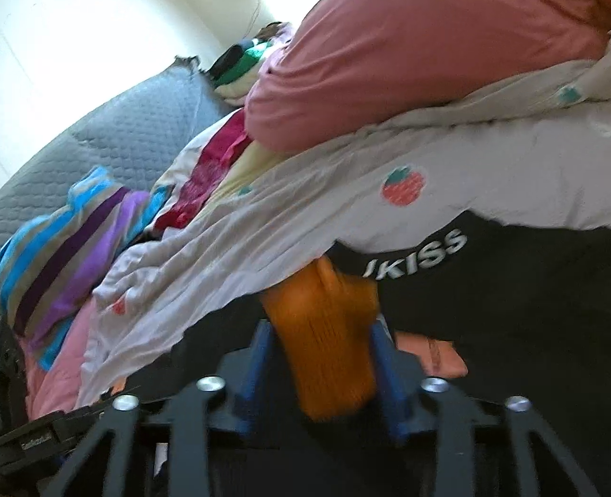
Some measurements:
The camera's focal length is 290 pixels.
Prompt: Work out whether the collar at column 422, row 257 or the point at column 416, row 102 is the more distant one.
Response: It's the point at column 416, row 102.

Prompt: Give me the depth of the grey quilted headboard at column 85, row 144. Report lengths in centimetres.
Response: 89.2 cm.

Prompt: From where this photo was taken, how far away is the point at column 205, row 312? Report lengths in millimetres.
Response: About 387 mm.

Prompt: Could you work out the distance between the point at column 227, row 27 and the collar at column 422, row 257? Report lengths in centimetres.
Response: I'd say 296.5 cm.

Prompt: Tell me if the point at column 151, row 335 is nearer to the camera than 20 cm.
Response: No.

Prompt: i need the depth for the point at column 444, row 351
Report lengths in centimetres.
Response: It's about 16.8 cm away.

